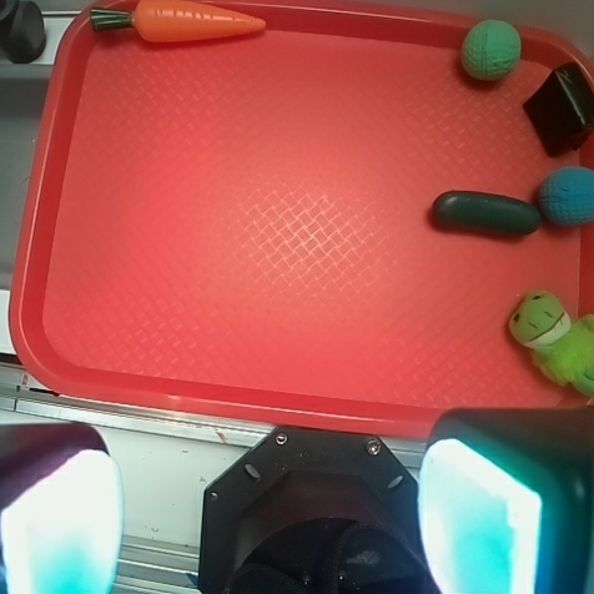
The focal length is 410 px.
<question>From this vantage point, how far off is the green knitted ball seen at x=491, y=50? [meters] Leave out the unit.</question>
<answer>0.266</answer>
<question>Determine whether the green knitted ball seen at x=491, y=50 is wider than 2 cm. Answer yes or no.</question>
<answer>Yes</answer>
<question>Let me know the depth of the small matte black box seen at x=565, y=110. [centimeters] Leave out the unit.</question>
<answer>25.9</answer>
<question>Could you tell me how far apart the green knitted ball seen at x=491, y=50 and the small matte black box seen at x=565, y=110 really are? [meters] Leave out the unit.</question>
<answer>0.065</answer>
